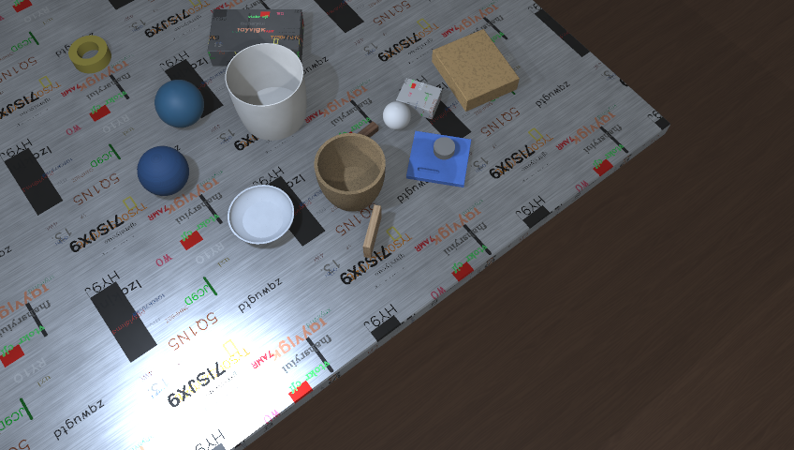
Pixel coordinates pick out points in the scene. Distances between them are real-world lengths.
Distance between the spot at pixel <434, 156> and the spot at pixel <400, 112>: 8 cm
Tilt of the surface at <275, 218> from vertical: 90 degrees
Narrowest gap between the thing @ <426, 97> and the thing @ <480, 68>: 2 cm
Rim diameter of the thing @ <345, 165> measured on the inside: 8 cm
